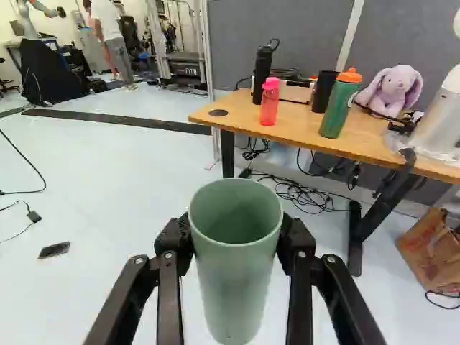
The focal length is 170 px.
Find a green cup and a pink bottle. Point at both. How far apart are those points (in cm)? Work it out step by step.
Green cup: at (235, 213), depth: about 18.2 cm
Pink bottle: at (270, 95), depth: about 62.0 cm
Difference in the image plane: about 36.5 cm
Depth difference = 62.0 - 18.2 = 43.8 cm
Straight-line distance = sqrt(difference in the image plane^2 + depth difference^2) = sqrt(36.5^2 + 43.8^2) = 57.0 cm
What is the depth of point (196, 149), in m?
1.87
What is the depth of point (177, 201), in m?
1.30
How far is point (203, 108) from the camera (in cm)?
86.9
